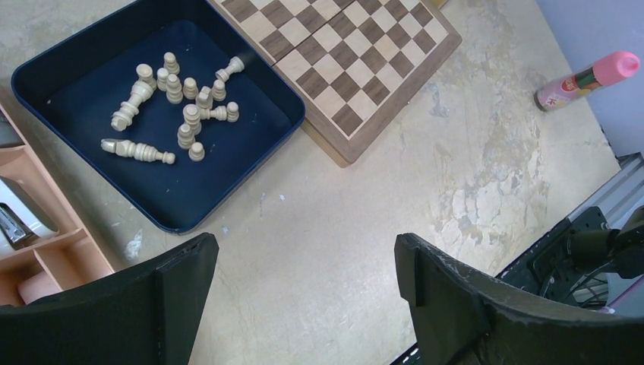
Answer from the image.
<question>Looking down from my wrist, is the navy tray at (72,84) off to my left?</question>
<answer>Yep.</answer>
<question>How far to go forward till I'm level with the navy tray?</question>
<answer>Around 20 centimetres.</answer>
